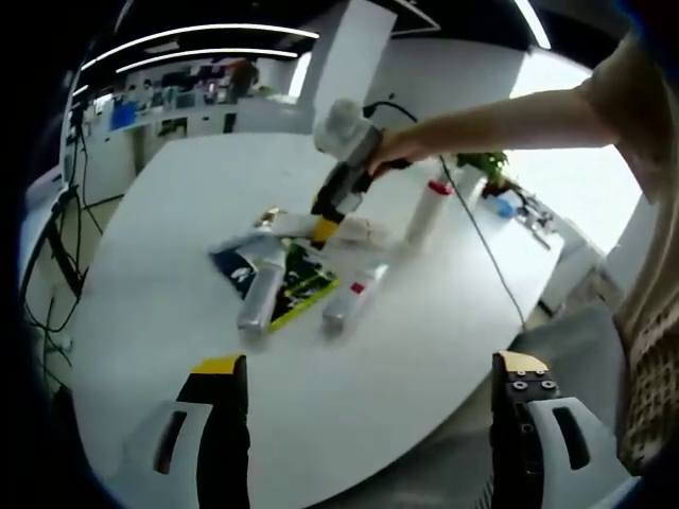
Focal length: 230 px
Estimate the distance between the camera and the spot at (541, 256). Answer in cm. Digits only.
65.4

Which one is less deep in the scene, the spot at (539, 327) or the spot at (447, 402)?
spot at (447, 402)

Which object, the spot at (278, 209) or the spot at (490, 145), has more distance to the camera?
spot at (278, 209)

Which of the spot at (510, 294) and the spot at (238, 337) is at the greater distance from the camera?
spot at (510, 294)

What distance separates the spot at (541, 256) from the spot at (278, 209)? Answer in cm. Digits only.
88.6

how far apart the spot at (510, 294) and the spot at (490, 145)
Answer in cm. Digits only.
30.8

